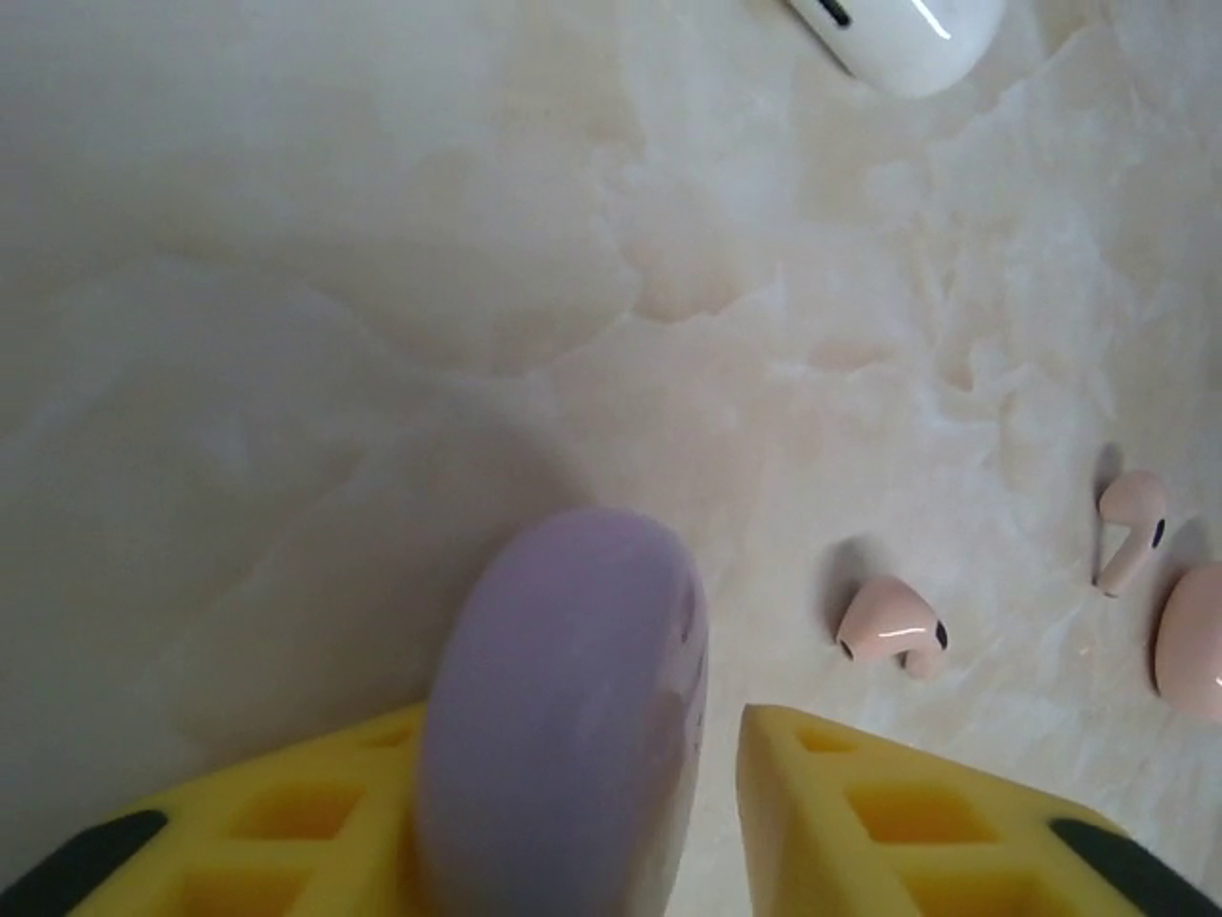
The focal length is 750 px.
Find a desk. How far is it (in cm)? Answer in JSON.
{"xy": [287, 287], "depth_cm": 7.9}
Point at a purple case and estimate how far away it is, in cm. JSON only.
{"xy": [566, 707], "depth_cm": 6.2}
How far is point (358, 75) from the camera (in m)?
0.081
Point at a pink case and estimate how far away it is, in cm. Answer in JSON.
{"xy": [1196, 640], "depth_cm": 21.1}
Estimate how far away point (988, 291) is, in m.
0.154
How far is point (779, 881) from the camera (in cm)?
7.5
